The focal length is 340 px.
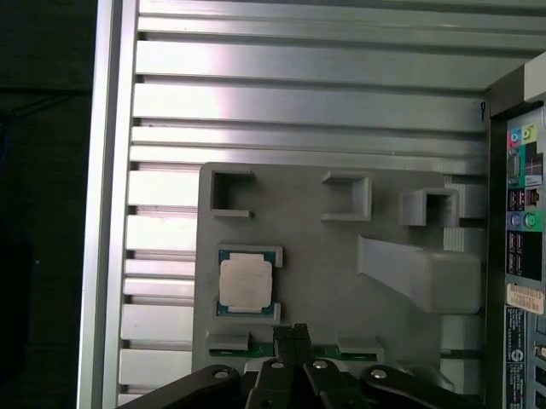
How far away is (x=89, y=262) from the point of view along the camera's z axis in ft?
0.985

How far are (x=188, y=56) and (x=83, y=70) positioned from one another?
3.568ft

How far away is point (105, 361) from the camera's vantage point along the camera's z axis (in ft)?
0.980

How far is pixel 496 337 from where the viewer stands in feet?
0.941

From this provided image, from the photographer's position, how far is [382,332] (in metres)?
0.296

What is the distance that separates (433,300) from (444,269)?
0.050 feet

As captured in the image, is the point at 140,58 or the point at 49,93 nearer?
the point at 140,58

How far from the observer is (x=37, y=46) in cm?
116.5

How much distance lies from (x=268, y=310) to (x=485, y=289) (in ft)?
0.618

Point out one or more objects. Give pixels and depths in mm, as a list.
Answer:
- counter [299, 102]: 307 mm
- grey tray [324, 281]: 296 mm
- cpu [246, 285]: 280 mm

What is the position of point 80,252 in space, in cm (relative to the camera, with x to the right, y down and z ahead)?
(-65.2, 15.3, 114.9)

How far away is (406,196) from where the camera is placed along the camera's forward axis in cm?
28.8

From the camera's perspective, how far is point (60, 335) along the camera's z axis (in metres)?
1.137

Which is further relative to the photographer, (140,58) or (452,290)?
(140,58)

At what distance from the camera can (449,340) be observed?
30.3 cm

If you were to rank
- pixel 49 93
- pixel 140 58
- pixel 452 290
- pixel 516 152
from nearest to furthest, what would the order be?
pixel 452 290 < pixel 516 152 < pixel 140 58 < pixel 49 93

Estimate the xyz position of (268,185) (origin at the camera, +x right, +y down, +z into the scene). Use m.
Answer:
(-0.003, -0.020, 0.298)

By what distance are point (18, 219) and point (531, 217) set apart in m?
1.391
